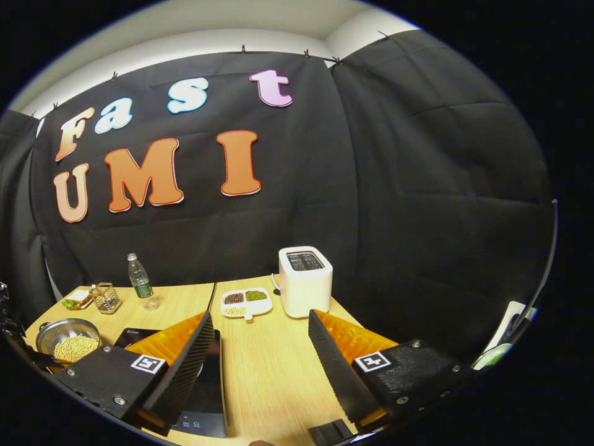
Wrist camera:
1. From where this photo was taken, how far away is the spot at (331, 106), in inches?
roughly 34.1 inches
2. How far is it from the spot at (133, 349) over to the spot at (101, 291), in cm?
roughly 68.4 centimeters
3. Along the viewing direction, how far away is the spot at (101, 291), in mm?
roughly 387 millimeters
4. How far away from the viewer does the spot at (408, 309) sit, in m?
roughly 0.734 meters
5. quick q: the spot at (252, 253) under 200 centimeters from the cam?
yes
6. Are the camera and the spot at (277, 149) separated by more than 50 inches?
no
